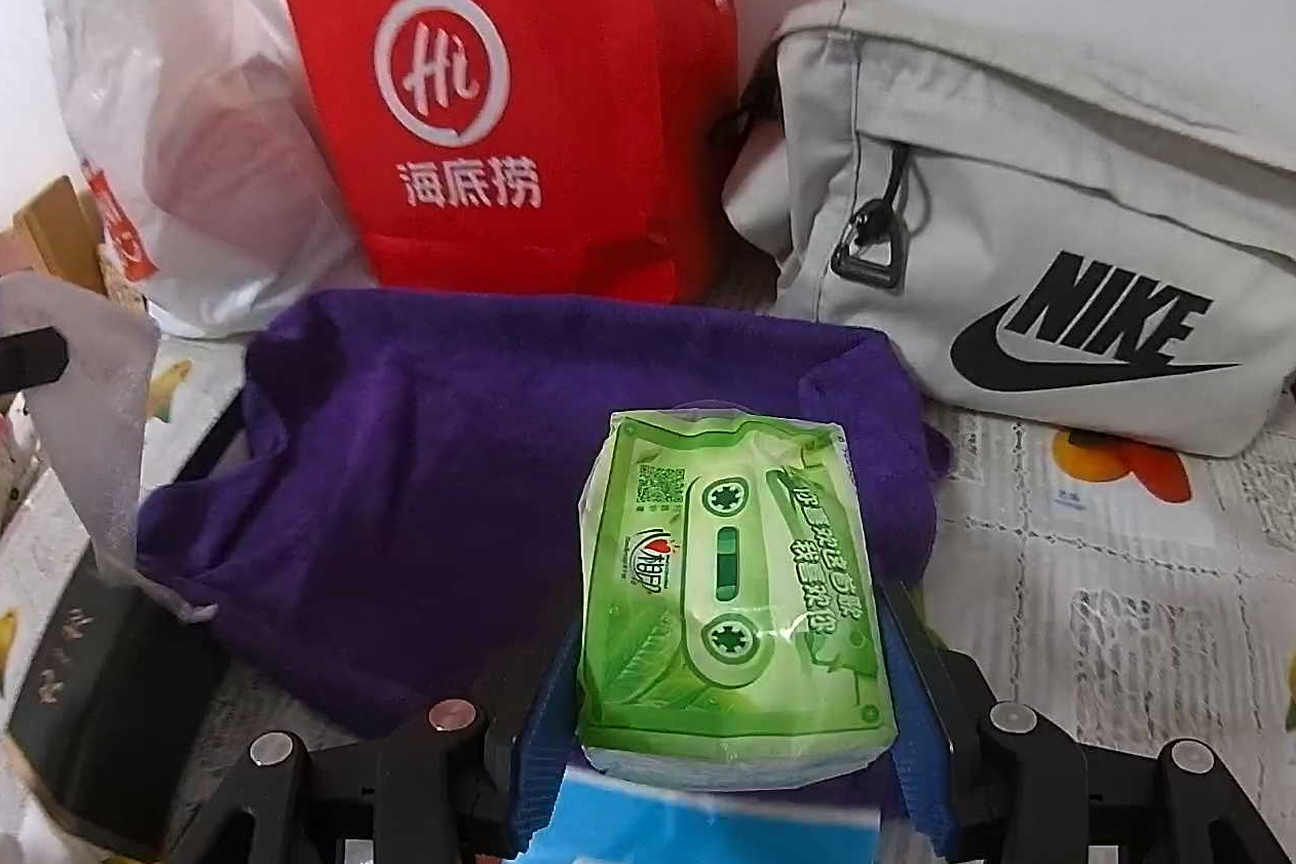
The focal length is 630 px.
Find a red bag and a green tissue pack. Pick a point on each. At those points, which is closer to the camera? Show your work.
Red bag: pixel (515, 94), depth ≈ 24.9 cm
Green tissue pack: pixel (730, 587), depth ≈ 10.7 cm
Comparison: 10.7 < 24.9
Answer: green tissue pack
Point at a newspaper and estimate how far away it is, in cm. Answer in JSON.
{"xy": [1131, 556], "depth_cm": 24.0}
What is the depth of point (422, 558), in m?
0.239
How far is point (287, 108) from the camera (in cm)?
31.3
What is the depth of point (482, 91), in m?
0.252
